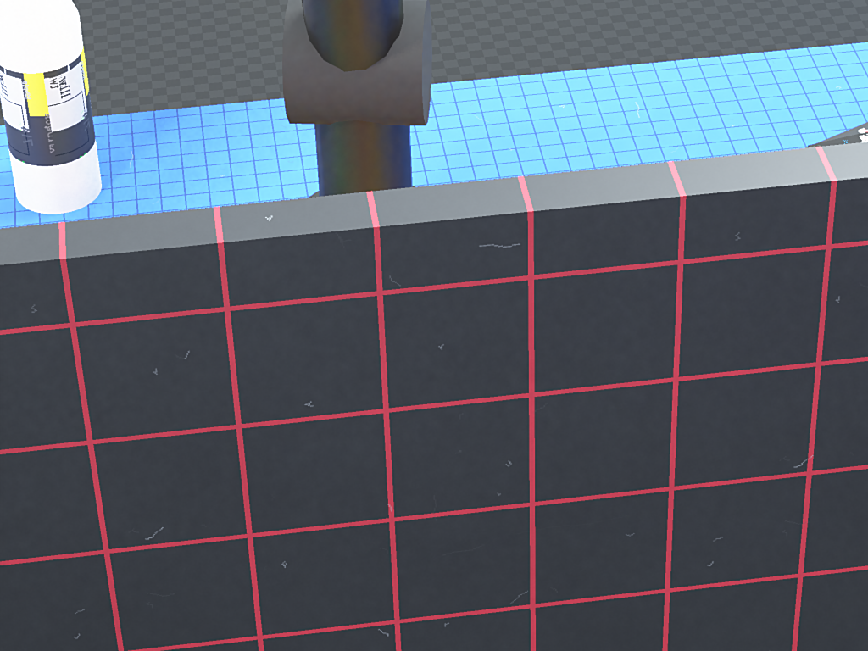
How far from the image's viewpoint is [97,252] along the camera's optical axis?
0.787m

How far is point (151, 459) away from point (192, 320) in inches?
2.34

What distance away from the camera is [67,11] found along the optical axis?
5.447ft

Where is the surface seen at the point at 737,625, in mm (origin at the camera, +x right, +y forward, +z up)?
(112, 925, -111)

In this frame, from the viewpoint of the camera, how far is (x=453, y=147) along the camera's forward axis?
178.6 cm

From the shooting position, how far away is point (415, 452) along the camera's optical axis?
33.57 inches

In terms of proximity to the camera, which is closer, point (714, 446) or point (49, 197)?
point (714, 446)

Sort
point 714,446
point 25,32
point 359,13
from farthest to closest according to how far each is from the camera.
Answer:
point 25,32 → point 359,13 → point 714,446

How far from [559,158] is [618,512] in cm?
90.9

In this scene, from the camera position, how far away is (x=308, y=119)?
61.96 inches

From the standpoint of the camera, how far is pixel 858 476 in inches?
34.94

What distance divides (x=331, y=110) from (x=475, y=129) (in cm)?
26.2

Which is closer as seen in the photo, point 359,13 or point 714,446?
point 714,446

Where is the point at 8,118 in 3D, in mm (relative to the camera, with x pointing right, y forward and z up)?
(-290, 1701, 141)

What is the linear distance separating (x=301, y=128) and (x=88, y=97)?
0.571ft

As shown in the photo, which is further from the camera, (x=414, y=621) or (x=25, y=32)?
(x=25, y=32)

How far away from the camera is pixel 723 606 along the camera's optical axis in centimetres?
91.8

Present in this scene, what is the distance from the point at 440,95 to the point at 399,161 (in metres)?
0.248

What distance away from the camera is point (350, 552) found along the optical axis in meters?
0.877

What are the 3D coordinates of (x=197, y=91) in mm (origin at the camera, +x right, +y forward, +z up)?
(-338, 3567, 335)

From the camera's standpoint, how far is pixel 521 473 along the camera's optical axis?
0.865 metres

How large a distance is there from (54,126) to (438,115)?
29.0 cm

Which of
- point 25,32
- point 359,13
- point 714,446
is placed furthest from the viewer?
point 25,32
